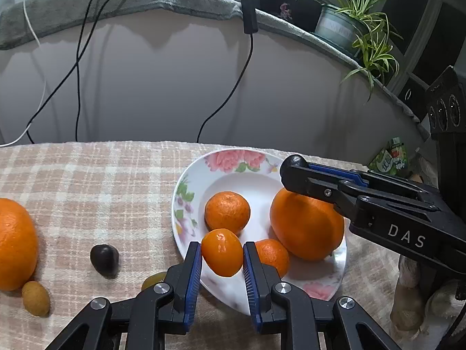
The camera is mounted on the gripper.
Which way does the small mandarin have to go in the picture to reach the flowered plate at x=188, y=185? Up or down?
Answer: Up.
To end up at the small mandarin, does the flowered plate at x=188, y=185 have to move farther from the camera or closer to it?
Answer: Closer.
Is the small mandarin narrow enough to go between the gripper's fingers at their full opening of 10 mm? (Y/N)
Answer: N.
